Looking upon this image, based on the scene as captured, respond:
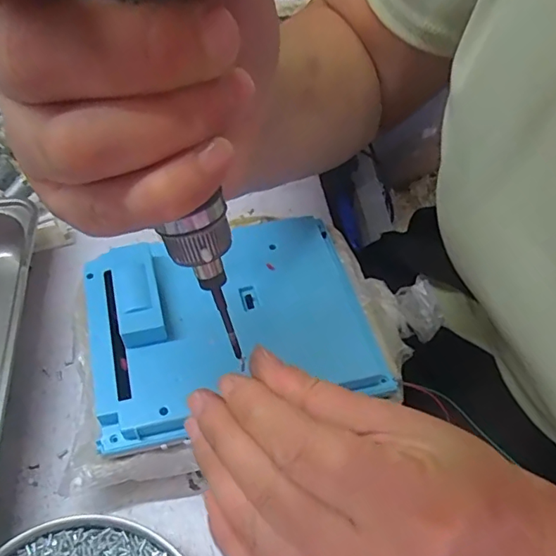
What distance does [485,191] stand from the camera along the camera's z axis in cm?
27.5

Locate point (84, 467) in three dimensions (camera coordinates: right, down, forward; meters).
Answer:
(-0.103, 0.101, 0.249)

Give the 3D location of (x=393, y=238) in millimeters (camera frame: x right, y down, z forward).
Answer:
(106, -33, 504)

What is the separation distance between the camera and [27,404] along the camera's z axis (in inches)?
12.01

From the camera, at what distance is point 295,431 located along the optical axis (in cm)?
16.2

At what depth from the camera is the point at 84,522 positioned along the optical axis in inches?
9.72

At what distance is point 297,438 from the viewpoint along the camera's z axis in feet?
0.53

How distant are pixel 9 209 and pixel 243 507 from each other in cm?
28.7

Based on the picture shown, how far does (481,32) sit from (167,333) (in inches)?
8.48

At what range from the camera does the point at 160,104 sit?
0.12 meters

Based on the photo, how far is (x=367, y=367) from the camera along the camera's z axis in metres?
0.29

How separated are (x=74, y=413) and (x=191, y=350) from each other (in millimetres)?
99

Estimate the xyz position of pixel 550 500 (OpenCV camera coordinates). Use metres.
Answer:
(0.105, 0.089, 0.203)

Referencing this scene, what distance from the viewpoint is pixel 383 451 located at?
0.516 feet

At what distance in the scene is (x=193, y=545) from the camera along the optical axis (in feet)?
0.86
